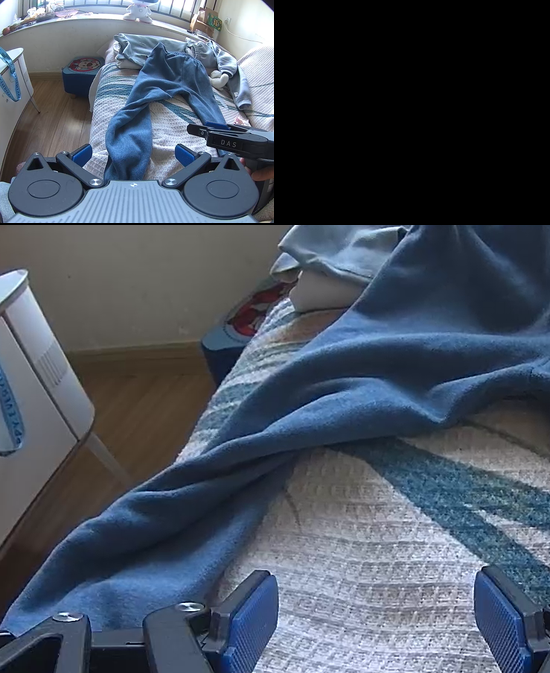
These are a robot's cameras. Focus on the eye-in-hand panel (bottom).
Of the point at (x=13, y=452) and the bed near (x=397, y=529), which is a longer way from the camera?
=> the point at (x=13, y=452)
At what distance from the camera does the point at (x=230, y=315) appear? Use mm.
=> about 885 millimetres
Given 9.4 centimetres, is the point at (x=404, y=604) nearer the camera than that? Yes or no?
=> no
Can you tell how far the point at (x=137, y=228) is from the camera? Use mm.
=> about 1058 millimetres
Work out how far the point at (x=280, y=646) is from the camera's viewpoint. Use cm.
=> about 21.0 centimetres
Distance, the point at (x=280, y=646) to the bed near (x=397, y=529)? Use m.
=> about 0.073 metres
